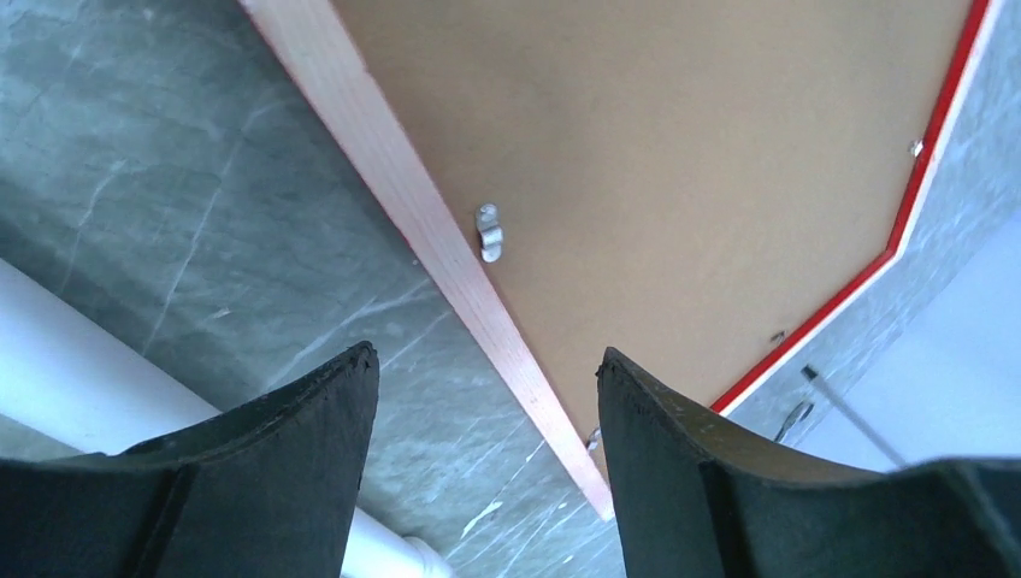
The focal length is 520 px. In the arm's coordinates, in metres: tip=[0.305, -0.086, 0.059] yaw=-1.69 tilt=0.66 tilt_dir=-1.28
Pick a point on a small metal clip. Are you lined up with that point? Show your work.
Small metal clip: at (487, 217)
Where the gripper would land if it went straight down: (409, 269)
Gap right in the picture ≈ 0.025 m
Gap up in the picture ≈ 0.018 m
Picture right, in the arm's axes = (cos(yaw), sin(yaw)) = (cos(-1.69), sin(-1.69)) = (-0.119, -0.993)
Picture up, in the arm's axes = (-sin(yaw), cos(yaw)) = (0.993, -0.119)
Move = gap right * picture right + gap up * picture up = 0.025 * (-0.119, -0.993) + 0.018 * (0.993, -0.119) = (0.015, -0.027) m
Goal = tip + move = (0.305, -0.086) + (0.015, -0.027) = (0.320, -0.113) m
Distance to move = sqrt(0.015^2 + (-0.027)^2) = 0.031 m
Lined up (within 0.02 m)? 0.031 >= 0.02, so no
